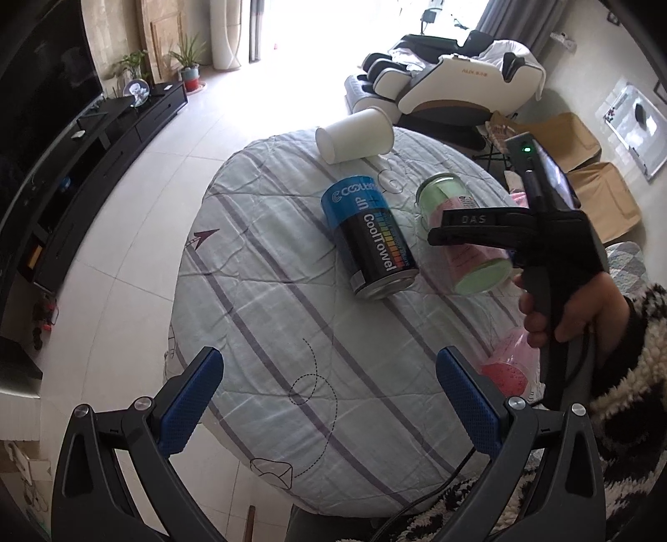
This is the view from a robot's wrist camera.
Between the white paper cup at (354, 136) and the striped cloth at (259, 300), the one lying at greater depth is the white paper cup.
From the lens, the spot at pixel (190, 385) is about 7.9cm away.
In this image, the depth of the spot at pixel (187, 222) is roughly 104.1cm.
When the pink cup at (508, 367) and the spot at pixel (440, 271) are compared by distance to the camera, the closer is the pink cup at (508, 367).
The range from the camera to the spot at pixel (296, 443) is 19.1cm.
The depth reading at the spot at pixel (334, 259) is 26.9cm.
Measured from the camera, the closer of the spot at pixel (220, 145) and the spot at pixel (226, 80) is the spot at pixel (220, 145).
